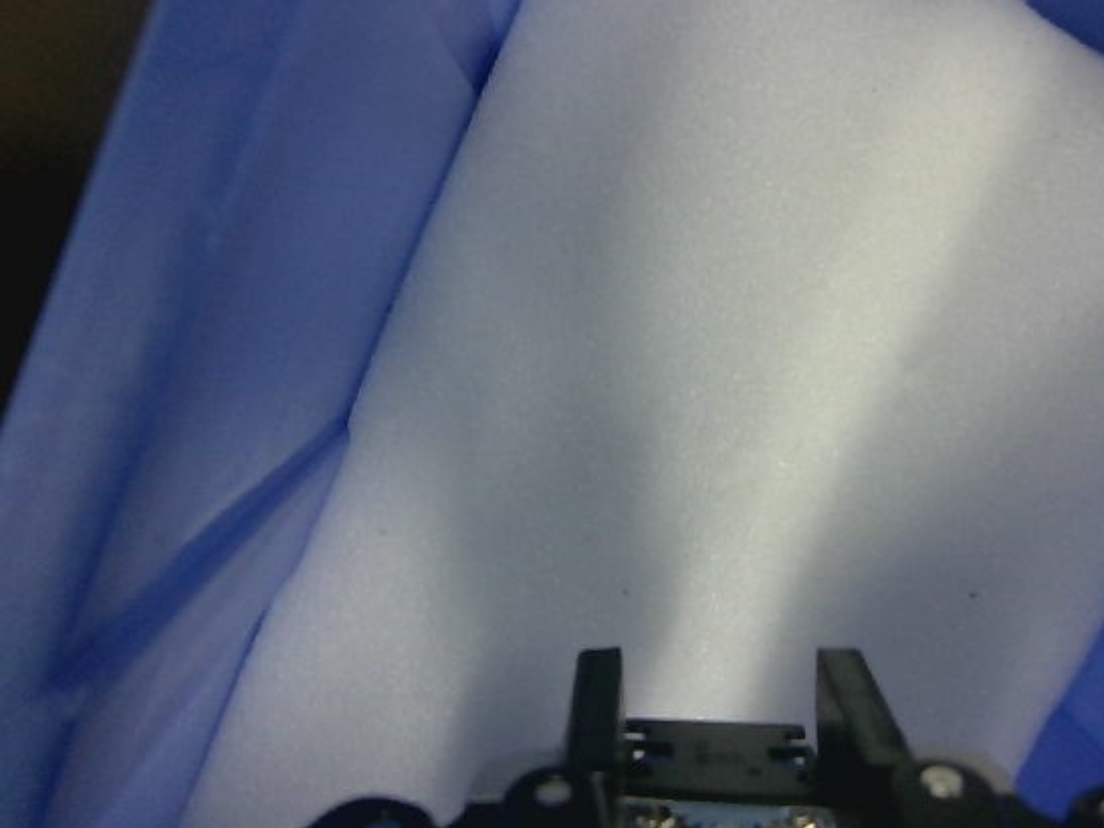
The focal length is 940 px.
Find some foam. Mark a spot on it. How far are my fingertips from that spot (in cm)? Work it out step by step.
Where the fingertips would meet: at (719, 705), depth ≈ 16.0 cm
Foam: at (822, 312), depth ≈ 19.9 cm
Ahead = object depth − fingertip depth = 19.9 − 16.0 = 3.9 cm
Right of the fingertips ≈ 2.5 cm
Down from the fingertips ≈ -6.9 cm
Distance = √(ahead² + right² + down²) = √(3.9² + 2.5² + (-6.9)²) = 8.3 cm
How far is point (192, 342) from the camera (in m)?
0.09
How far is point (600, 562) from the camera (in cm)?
20.1
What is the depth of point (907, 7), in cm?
19.1
